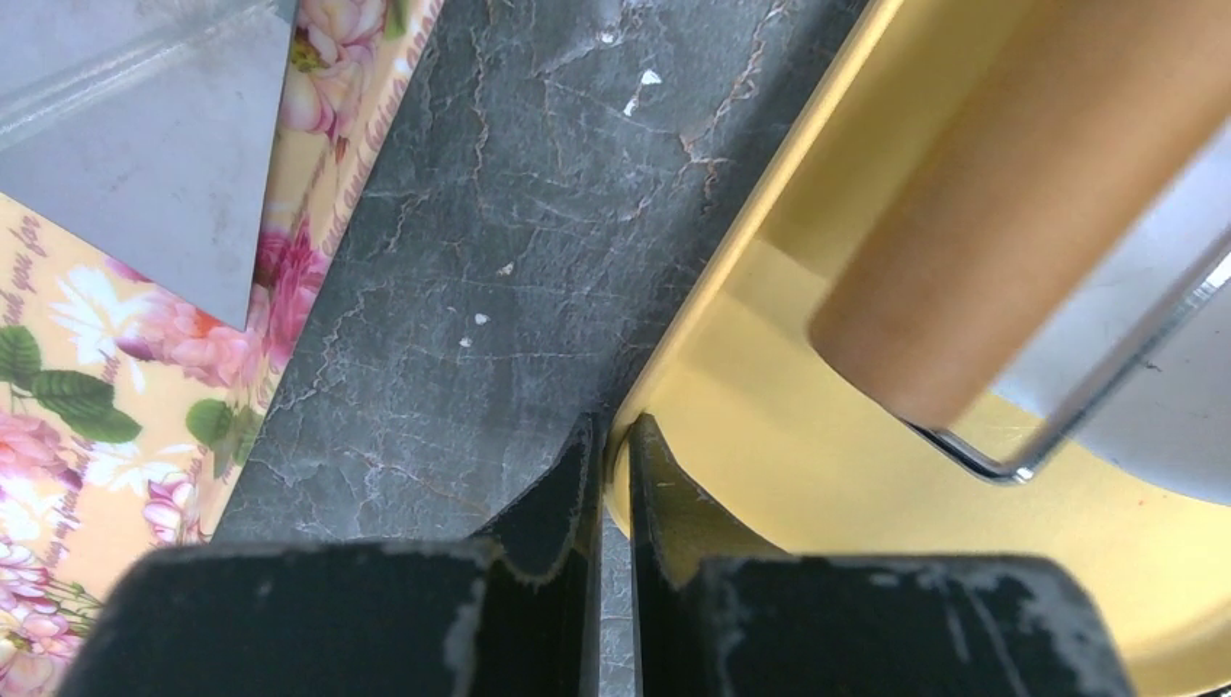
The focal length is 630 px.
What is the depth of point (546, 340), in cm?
14.1
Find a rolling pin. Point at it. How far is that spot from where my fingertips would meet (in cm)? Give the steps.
Where the fingertips would meet: at (616, 428), depth ≈ 14.9 cm
Rolling pin: at (1088, 116), depth ≈ 8.0 cm
Forward = object depth - fingertip depth = 8.0 - 14.9 = -6.9 cm
Right of the fingertips ≈ 6.2 cm
Down from the fingertips ≈ -4.9 cm
Straight-line distance = √(forward² + right² + down²) = √((-6.9)² + 6.2² + (-4.9)²) = 10.5 cm
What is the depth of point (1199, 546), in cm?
17.8
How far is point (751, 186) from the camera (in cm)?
12.3
